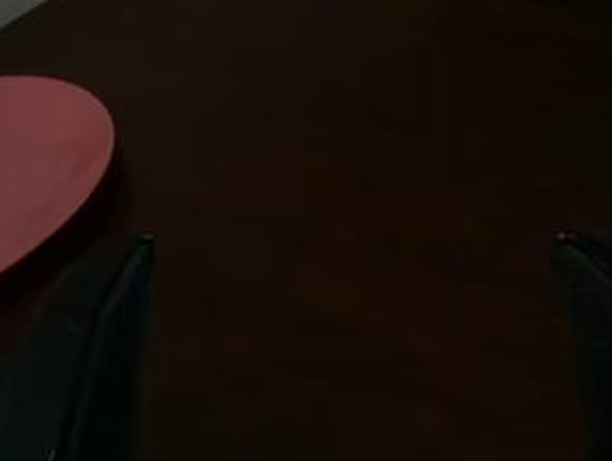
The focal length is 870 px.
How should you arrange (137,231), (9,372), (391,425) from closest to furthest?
(9,372) < (391,425) < (137,231)

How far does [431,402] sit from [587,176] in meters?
0.129

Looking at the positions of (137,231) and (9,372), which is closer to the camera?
(9,372)

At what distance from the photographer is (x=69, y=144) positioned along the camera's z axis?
1.399 feet

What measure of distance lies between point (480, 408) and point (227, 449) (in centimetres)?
7.5

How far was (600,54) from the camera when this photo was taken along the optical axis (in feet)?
1.360

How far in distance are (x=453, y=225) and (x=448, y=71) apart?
123 millimetres

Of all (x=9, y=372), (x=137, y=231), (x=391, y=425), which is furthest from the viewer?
(x=137, y=231)

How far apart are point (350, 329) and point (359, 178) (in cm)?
9.1

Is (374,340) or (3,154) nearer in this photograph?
(374,340)

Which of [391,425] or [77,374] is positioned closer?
[77,374]

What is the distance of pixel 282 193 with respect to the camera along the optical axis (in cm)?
36.4

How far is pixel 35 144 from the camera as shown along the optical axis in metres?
0.436

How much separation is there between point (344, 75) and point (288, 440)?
0.755 feet

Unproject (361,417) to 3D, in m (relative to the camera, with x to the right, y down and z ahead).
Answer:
(0.016, 0.055, 0.262)

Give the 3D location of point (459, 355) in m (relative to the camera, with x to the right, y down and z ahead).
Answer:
(0.048, 0.039, 0.278)

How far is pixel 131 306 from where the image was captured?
90mm

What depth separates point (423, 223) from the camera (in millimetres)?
335

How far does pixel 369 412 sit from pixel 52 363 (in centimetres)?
19.6

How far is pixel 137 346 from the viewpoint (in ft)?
0.302

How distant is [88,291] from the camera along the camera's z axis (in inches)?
3.38

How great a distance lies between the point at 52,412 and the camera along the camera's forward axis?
2.85 inches

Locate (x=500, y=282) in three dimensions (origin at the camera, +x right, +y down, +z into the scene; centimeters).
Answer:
(6.6, 1.7, 30.1)
